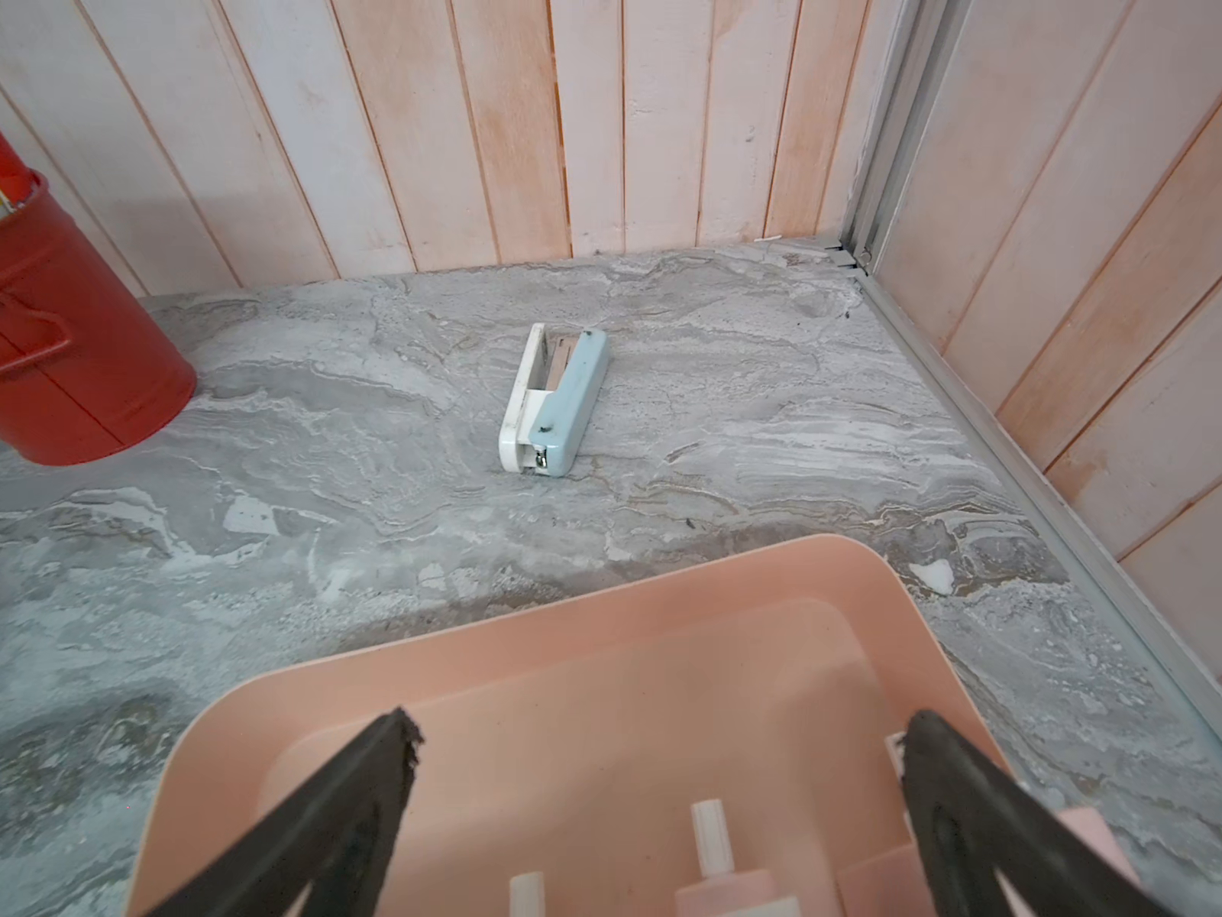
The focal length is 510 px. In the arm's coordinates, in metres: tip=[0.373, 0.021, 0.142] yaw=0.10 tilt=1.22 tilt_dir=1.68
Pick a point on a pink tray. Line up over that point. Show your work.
Pink tray: pixel (726, 679)
Going straight down, the gripper lands at: (664, 852)
Gap right in the image ≈ 0.027 m
Gap up in the image ≈ 0.058 m
Image right, in the arm's axes = (cos(yaw), sin(yaw)) = (cos(0.10), sin(0.10)) = (0.995, 0.100)
Image up, in the arm's axes = (-sin(yaw), cos(yaw)) = (-0.100, 0.995)
Move = gap right × image right + gap up × image up = 0.027 × (0.995, 0.100) + 0.058 × (-0.100, 0.995) = (0.021, 0.060) m
Goal = tip + move = (0.373, 0.021) + (0.021, 0.060) = (0.394, 0.081) m
Distance to move = √(0.021² + 0.060²) = 0.064 m
Already lined up (within 0.02 m)? 0.064 ≥ 0.02, so no
